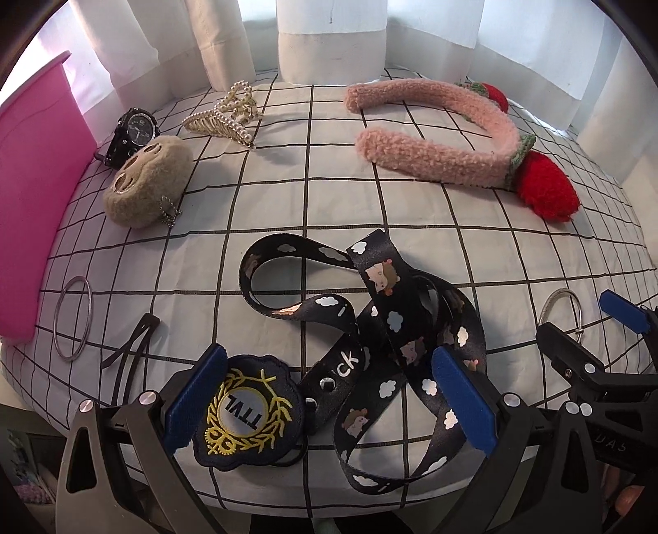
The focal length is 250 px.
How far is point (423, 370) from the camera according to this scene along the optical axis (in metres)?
0.104

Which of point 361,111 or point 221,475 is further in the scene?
point 361,111

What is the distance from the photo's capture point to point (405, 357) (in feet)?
0.334

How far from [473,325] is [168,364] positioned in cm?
15.5

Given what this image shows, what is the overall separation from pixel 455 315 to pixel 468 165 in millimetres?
100

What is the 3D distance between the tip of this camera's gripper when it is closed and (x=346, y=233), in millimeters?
59

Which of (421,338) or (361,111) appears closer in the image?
(421,338)

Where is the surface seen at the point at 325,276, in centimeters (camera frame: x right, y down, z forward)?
(-0.2, 0.2, 13.1)

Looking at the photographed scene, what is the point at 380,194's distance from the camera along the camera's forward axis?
0.153 meters

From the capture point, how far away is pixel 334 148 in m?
0.173

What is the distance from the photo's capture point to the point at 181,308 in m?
0.124

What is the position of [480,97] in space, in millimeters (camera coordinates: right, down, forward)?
(149, -173, 170)

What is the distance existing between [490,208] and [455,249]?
5.3cm

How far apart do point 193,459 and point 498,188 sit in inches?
10.52

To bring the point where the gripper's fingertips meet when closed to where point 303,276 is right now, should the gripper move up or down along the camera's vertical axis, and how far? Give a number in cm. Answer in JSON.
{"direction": "up", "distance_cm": 3.3}

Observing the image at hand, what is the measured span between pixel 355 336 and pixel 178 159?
0.155 metres

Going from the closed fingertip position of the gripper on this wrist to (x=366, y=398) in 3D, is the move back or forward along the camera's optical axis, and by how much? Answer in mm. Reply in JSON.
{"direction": "back", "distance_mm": 27}

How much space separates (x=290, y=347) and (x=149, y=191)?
128mm

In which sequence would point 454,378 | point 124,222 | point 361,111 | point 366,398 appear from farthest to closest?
point 361,111
point 124,222
point 366,398
point 454,378

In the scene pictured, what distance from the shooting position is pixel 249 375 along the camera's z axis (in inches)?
4.19

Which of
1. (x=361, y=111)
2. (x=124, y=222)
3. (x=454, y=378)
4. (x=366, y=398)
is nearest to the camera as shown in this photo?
(x=454, y=378)

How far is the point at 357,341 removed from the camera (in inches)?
4.31

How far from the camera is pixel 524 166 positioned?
0.135 m

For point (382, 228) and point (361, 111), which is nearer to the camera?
point (382, 228)

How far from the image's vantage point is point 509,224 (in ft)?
0.472

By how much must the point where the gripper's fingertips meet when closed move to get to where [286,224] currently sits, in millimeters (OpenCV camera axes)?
(-25, -63, 14)

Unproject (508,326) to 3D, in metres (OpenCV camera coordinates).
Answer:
(0.102, 0.030, 0.115)
